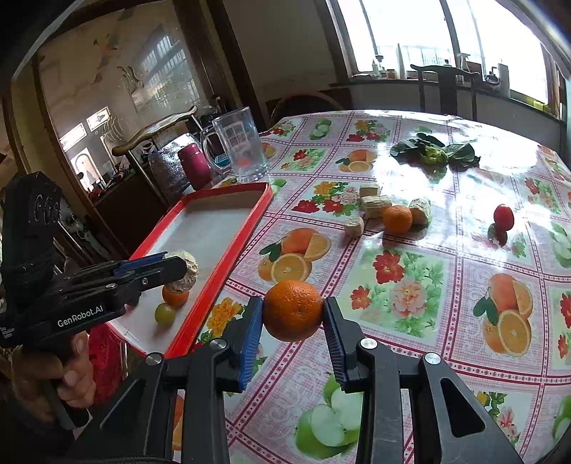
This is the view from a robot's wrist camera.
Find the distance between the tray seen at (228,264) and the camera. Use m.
0.249 m
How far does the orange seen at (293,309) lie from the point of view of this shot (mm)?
110 mm
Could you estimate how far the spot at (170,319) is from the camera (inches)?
8.3 in
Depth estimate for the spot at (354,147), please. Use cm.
41.6 cm
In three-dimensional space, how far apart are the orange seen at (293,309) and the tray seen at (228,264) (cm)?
15.8 cm
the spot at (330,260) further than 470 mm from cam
no
